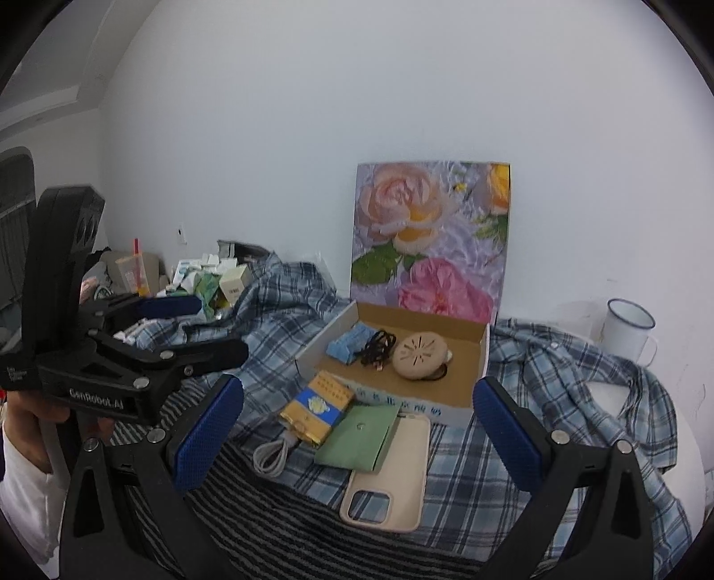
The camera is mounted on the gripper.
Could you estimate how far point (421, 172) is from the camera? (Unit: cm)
44.8 centimetres
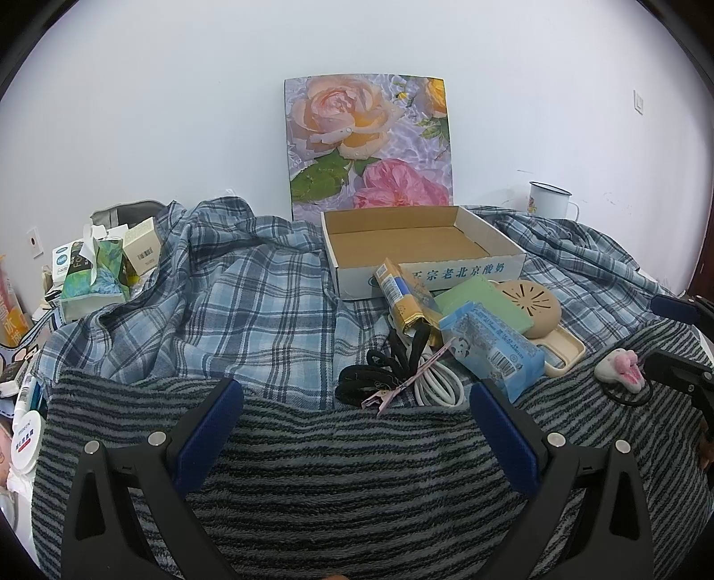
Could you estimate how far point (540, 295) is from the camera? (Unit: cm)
23.8 centimetres
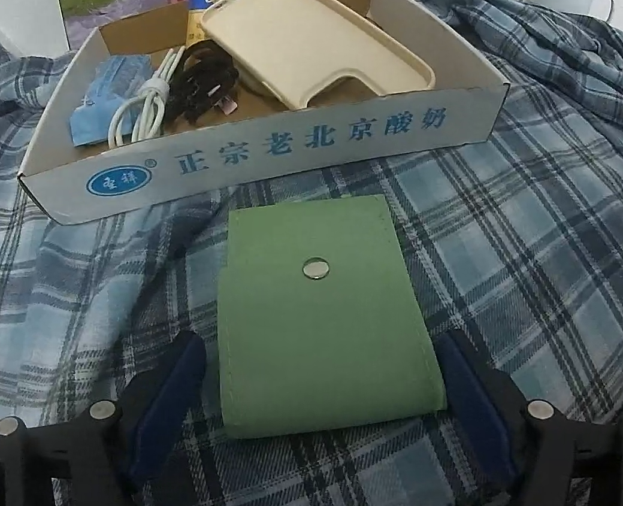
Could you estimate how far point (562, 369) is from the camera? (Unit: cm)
11.0 centimetres
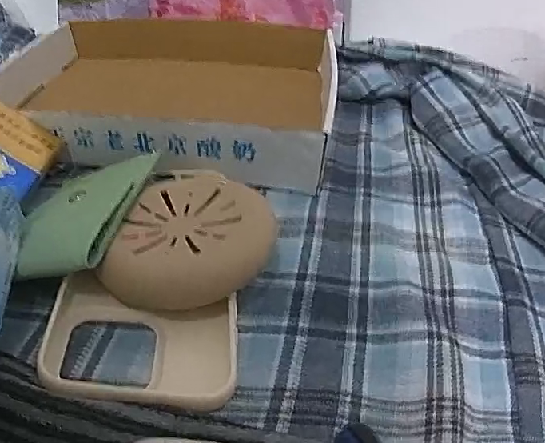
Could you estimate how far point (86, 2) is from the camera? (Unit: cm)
45.3 centimetres
